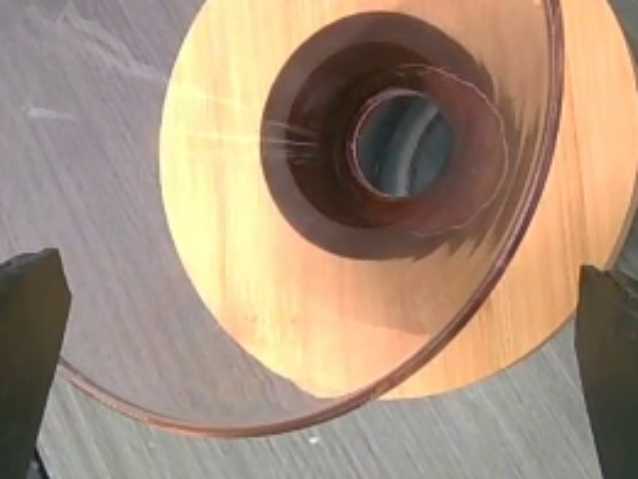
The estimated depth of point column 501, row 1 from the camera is 20.8 cm.
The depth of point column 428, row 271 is 21.8 cm.
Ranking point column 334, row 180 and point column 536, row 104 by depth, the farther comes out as point column 334, row 180.
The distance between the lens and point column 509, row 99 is 20.9 cm.
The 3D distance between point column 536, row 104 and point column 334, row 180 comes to 5.6 cm.
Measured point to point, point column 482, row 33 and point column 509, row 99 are 1.6 cm apart.
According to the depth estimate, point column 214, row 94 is 24.0 cm from the camera.
